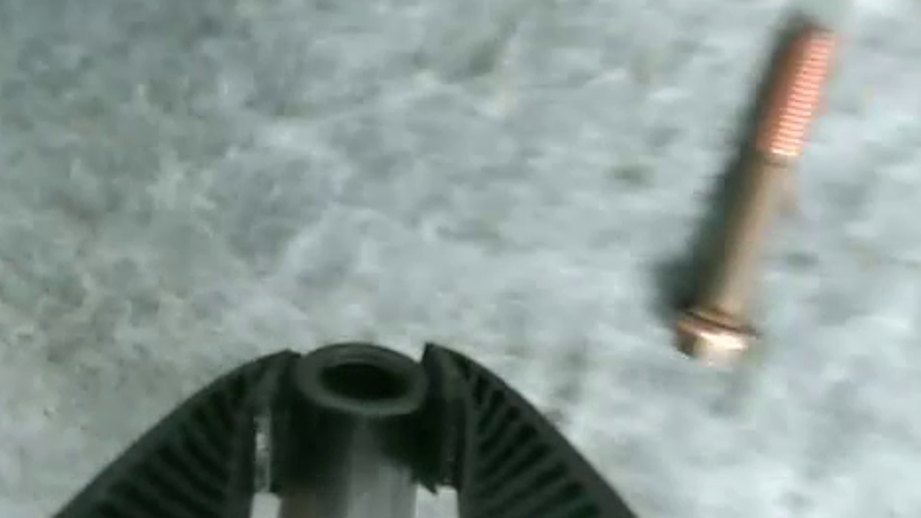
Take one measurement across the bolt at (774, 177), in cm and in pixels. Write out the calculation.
True span ≈ 7.4 cm
Edge pixels: (704, 360), (830, 32)
Apparent span = √((830 - 704)² + (360 - 32)²) = 351 px
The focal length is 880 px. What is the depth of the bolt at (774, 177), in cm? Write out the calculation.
Distance = focal length · true span / apparent span = 880 · 7.4 / 351 = 18.6 cm
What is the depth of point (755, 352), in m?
0.21
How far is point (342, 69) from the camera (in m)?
0.20
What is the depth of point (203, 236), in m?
0.21
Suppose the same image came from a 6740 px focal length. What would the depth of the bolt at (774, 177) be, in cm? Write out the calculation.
Distance = focal length · true span / apparent span = 6740 · 7.4 / 351 = 142.1 cm
